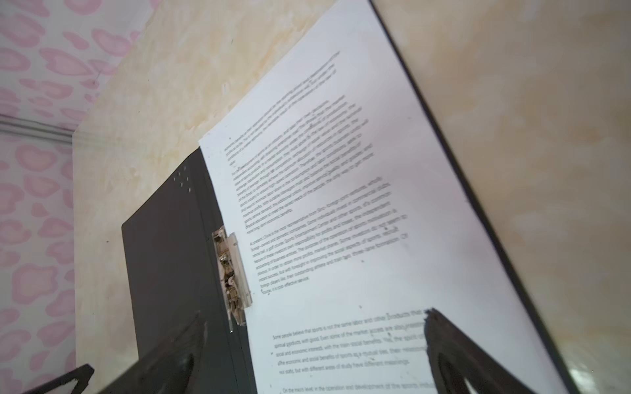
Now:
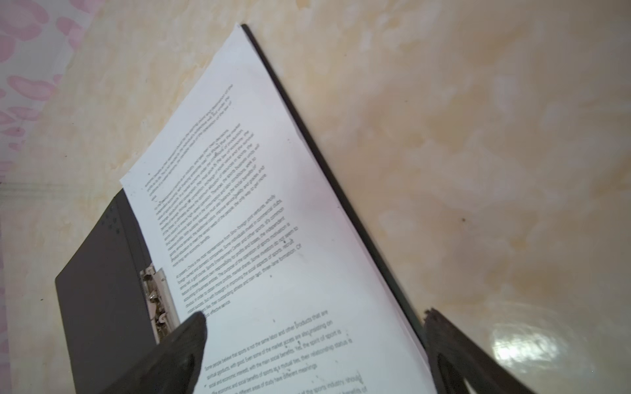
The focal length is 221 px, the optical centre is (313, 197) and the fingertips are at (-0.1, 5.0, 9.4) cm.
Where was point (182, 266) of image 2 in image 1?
[258, 234]
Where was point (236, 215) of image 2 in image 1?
[327, 193]
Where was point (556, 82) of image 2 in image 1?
out of view
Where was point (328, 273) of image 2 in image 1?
[439, 270]
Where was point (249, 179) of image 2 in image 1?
[349, 157]
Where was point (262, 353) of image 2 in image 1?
[342, 335]
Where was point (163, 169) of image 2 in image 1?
[245, 135]
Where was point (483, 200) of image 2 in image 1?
out of view
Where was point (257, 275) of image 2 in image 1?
[345, 258]
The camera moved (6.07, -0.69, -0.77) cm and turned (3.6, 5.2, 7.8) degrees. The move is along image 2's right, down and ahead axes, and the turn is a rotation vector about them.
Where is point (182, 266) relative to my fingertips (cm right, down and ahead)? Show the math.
Match in image 1: (258, 234)
Lens distortion: small
With the camera's turn undone = (258, 234) rotated by (-3.6, -5.2, -7.8) degrees = (242, 258)
Shift in x = 242 - 182 = 60 px
Pixels from centre = 242 - 313 = -71 px
Depth = (focal length * move right - pixels from centre * move ahead) / shift = (221 * 6.07 - (-71) * (-0.77)) / 60 = (1341.47 - 54.67) / 60 = 1286.8 / 60 = 21.4 cm
Right of the camera ≈ -12.7 cm
Down from the camera ≈ 6.3 cm
Offset = (right, down, depth) - fingertips = (-12.7, 6.3, 21.4) - (-0.1, 5.0, 9.4) = (-12.6, 1.3, 12.0) cm
Would the fingertips close on that exact spot? no
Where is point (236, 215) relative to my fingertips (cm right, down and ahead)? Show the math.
Match in image 1: (327, 193)
Lens distortion: small
With the camera's turn undone = (327, 193) rotated by (-3.6, -5.2, -7.8) degrees = (307, 206)
Shift in x = 307 - 236 = 71 px
Pixels from centre = 307 - 313 = -6 px
Depth = (focal length * move right - pixels from centre * move ahead) / shift = (221 * 6.07 - (-6) * (-0.77)) / 71 = (1341.47 - 4.62) / 71 = 1336.85 / 71 = 18.8 cm
Right of the camera = (x - centre x) * depth / focal length = (236 - 313) * 18.8 / 221 = -6.6 cm
Down from the camera = (y - centre y) * depth / focal length = (215 - 197) * 18.8 / 221 = 1.5 cm
Offset = (right, down, depth) - fingertips = (-6.6, 1.5, 18.8) - (-0.1, 5.0, 9.4) = (-6.5, -3.5, 9.4) cm
Would the fingertips close on that exact spot? no
